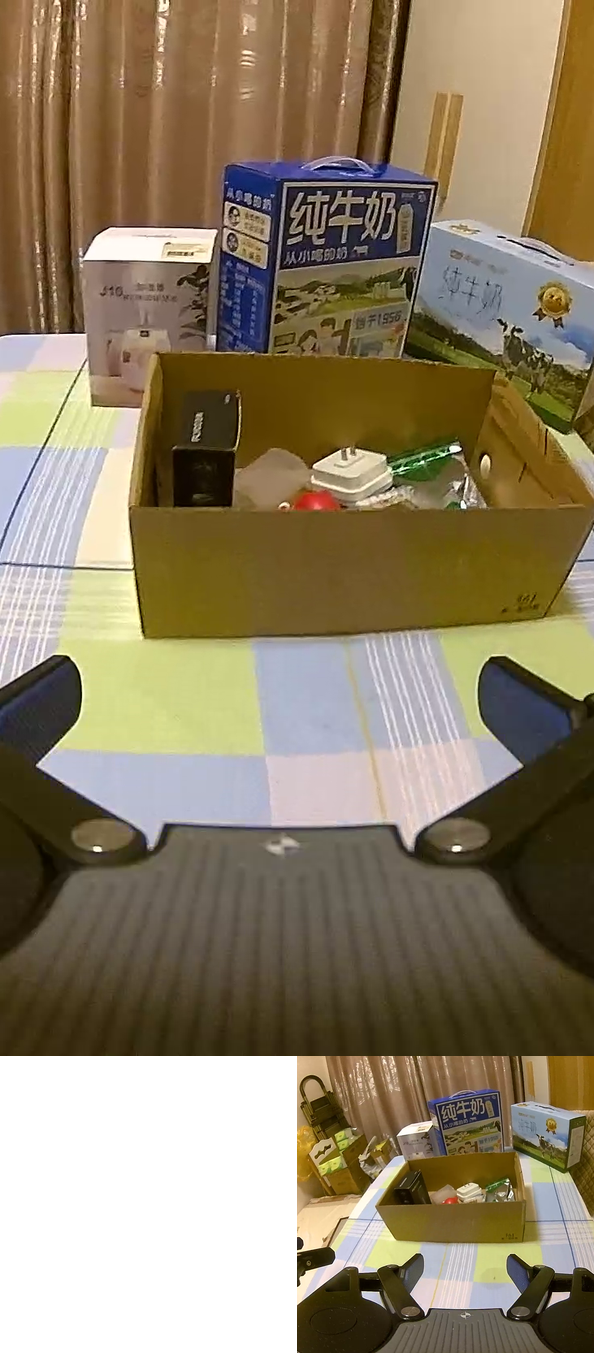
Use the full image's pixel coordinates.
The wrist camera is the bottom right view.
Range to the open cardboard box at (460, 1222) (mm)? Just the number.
394

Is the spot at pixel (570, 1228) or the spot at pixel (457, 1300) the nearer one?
spot at pixel (457, 1300)

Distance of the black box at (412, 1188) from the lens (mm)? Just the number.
464

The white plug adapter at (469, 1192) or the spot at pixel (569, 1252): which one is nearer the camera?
spot at pixel (569, 1252)

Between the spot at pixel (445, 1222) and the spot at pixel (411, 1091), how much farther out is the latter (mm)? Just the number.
1058

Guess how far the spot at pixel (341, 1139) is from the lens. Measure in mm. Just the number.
1404

